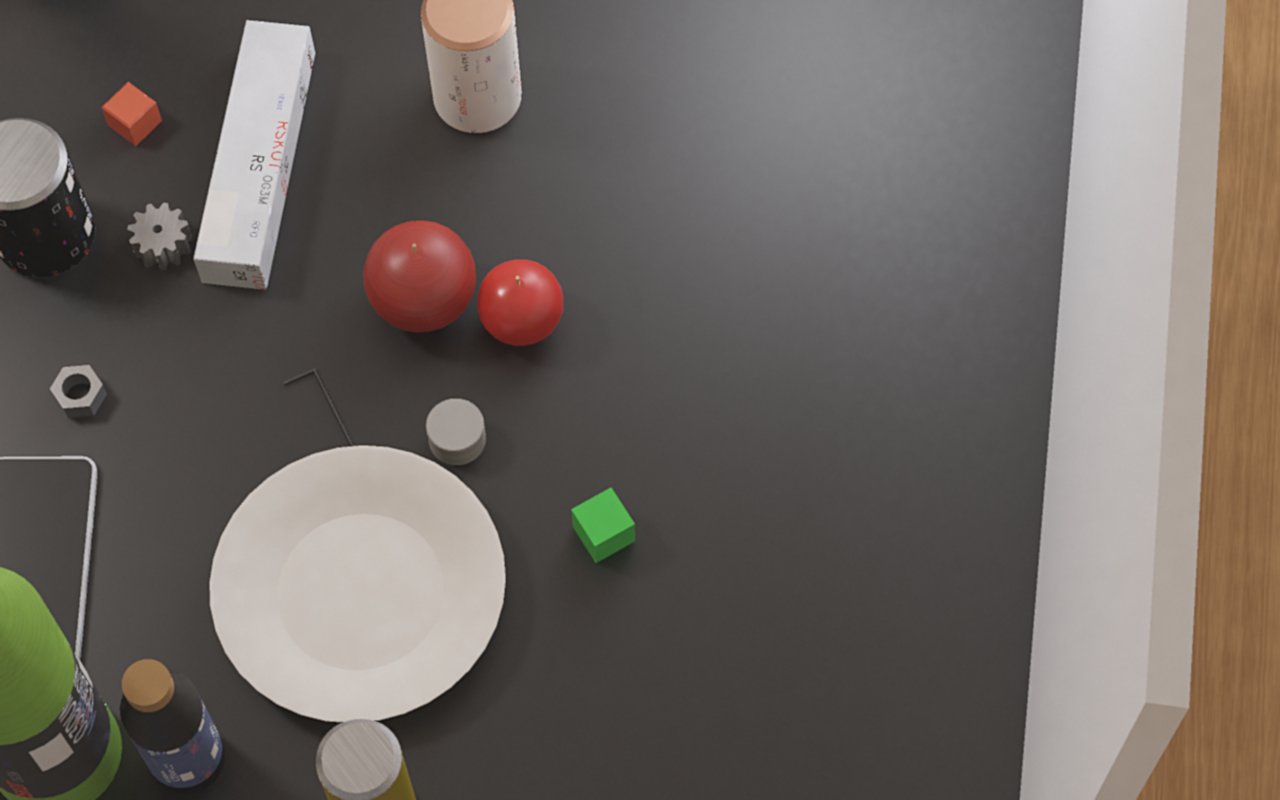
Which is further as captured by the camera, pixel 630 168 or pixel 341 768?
pixel 630 168

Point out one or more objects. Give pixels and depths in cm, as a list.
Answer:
- gear (160, 236): 190.1 cm
- cube (603, 525): 179.4 cm

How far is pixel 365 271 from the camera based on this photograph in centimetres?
185.7

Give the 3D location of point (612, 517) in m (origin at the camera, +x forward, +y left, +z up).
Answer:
(1.796, 0.019, -0.081)

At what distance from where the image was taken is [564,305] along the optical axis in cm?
190.1

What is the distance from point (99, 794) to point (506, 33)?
1.964 feet

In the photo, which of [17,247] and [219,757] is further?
[17,247]

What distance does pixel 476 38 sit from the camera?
1854 mm

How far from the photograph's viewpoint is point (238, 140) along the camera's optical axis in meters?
1.917

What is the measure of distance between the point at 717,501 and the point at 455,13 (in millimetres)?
394

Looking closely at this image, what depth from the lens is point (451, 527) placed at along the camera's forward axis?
1.815m

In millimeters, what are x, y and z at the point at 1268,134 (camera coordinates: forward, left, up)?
(2737, -657, 277)

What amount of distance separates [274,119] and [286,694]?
0.438m

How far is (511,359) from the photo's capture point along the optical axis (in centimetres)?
188.3

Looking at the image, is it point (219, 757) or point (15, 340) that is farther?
point (15, 340)

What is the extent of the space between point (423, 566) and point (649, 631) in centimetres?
16.3

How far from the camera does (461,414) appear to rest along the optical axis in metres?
1.836

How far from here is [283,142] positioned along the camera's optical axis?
1.916 metres
